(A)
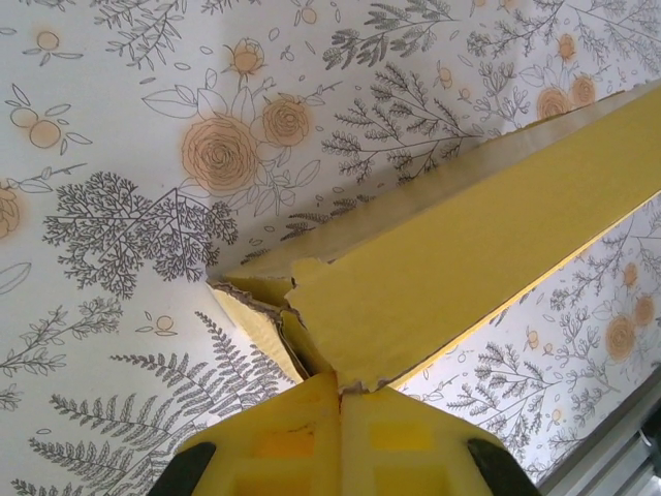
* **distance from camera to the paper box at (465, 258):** 100 mm.
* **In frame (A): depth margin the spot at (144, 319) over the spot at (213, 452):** 136 mm.
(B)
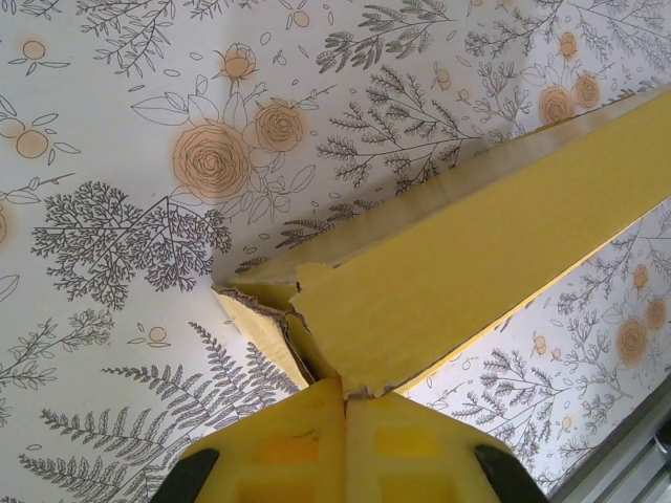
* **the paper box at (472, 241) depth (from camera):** 107 mm.
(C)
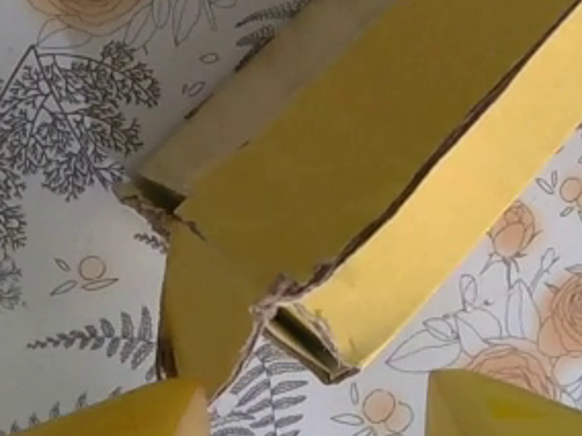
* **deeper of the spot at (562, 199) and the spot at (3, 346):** The spot at (562, 199).
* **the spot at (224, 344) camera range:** 110 mm.
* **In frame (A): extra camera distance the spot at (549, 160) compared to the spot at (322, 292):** 29 mm.
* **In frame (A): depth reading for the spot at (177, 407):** 203 mm.
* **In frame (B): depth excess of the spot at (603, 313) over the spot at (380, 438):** 258 mm.
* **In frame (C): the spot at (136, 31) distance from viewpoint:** 238 mm.
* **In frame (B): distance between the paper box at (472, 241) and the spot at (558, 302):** 244 mm.
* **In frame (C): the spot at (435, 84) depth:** 112 mm.
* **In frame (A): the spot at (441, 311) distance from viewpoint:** 92 mm.
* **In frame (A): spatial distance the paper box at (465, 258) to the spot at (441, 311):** 17 mm.
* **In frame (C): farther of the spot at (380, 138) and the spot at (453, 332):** The spot at (453, 332).
